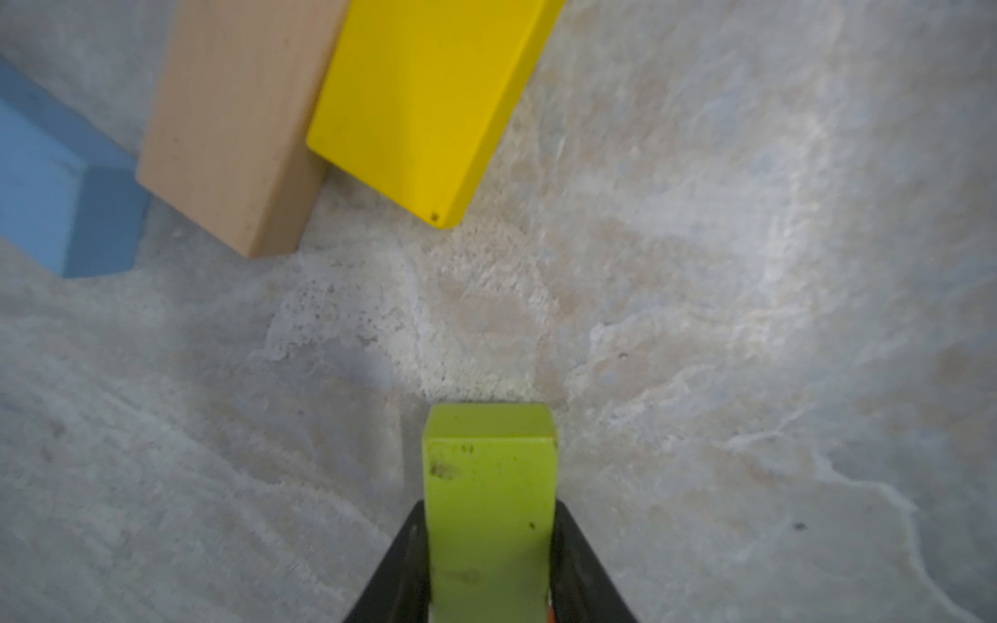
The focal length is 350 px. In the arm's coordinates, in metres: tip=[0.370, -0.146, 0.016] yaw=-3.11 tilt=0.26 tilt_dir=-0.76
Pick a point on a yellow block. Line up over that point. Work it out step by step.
Yellow block: pixel (425, 104)
Spot straight below the gripper: (491, 514)
Offset right in the picture: about -0.010 m
Offset up in the picture: about 0.092 m
Picture right, in the arm's axes = (cos(yaw), sin(yaw)) = (cos(-3.11), sin(-3.11)) = (-1.000, -0.032)
Picture up, in the arm's axes = (-sin(yaw), cos(yaw)) = (0.032, -1.000)
Move = offset right * picture right + offset up * picture up = -0.010 * (-1.000, -0.032) + 0.092 * (0.032, -1.000) = (0.013, -0.092) m
New position = tip + move = (0.370, -0.146) + (0.013, -0.092) = (0.383, -0.238) m
Distance to move = sqrt(0.013^2 + (-0.092)^2) = 0.093 m
Lined up before moving (within 0.02 m)? 0.093 >= 0.02, so no
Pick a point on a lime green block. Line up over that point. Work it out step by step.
Lime green block: pixel (487, 473)
Spot straight below the gripper: (491, 514)
Offset right in the picture: about 0.002 m
Offset up in the picture: about 0.024 m
Picture right, in the arm's axes = (cos(yaw), sin(yaw)) = (cos(-3.11), sin(-3.11)) = (-1.000, -0.032)
Picture up, in the arm's axes = (-sin(yaw), cos(yaw)) = (0.032, -1.000)
Move = offset right * picture right + offset up * picture up = 0.002 * (-1.000, -0.032) + 0.024 * (0.032, -1.000) = (-0.001, -0.024) m
New position = tip + move = (0.370, -0.146) + (-0.001, -0.024) = (0.369, -0.170) m
Distance to move = sqrt((-0.001)^2 + (-0.024)^2) = 0.024 m
Lined up before moving (within 0.02 m)? 0.024 >= 0.02, so no
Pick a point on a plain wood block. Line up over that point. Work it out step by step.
Plain wood block: pixel (232, 125)
Spot straight below the gripper: (491, 514)
Offset right in the picture: about -0.048 m
Offset up in the picture: about 0.090 m
Picture right, in the arm's axes = (cos(yaw), sin(yaw)) = (cos(-3.11), sin(-3.11)) = (-1.000, -0.032)
Picture up, in the arm's axes = (-sin(yaw), cos(yaw)) = (0.032, -1.000)
Move = offset right * picture right + offset up * picture up = -0.048 * (-1.000, -0.032) + 0.090 * (0.032, -1.000) = (0.051, -0.088) m
New position = tip + move = (0.370, -0.146) + (0.051, -0.088) = (0.421, -0.234) m
Distance to move = sqrt(0.051^2 + (-0.088)^2) = 0.102 m
Lined up before moving (within 0.02 m)? 0.102 >= 0.02, so no
